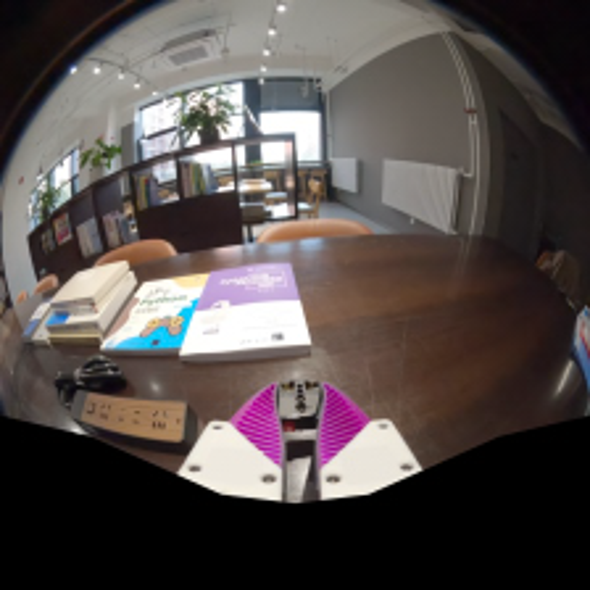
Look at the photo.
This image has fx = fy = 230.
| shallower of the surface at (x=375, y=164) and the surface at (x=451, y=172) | The surface at (x=451, y=172) |
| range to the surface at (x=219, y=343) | 0.32 m |
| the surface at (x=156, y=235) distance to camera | 1.37 m |
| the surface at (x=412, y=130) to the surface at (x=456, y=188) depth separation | 0.41 m |
